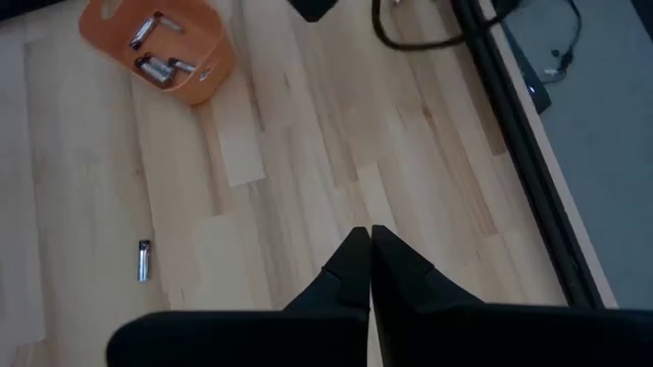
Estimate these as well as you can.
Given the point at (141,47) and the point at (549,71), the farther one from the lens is the point at (549,71).
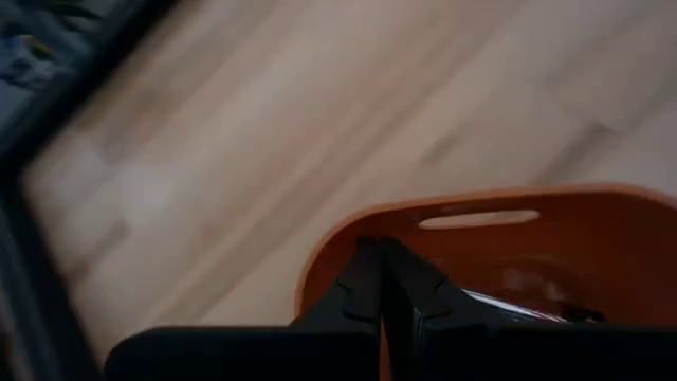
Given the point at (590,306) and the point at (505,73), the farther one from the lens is the point at (505,73).
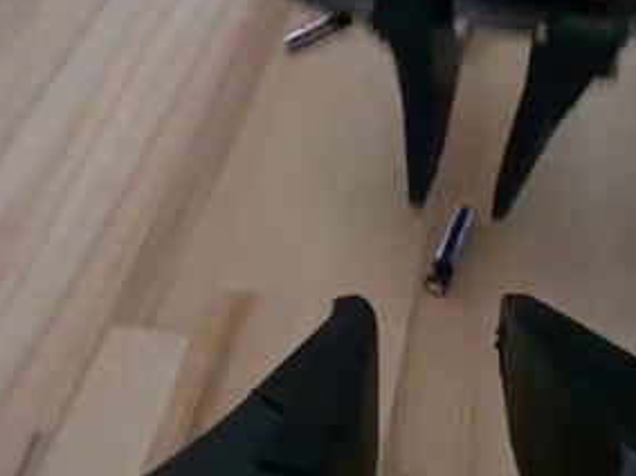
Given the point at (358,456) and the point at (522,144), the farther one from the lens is the point at (522,144).
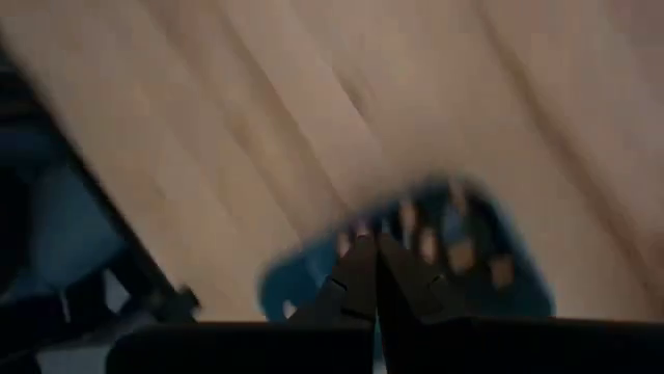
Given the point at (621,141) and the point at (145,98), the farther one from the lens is the point at (145,98).
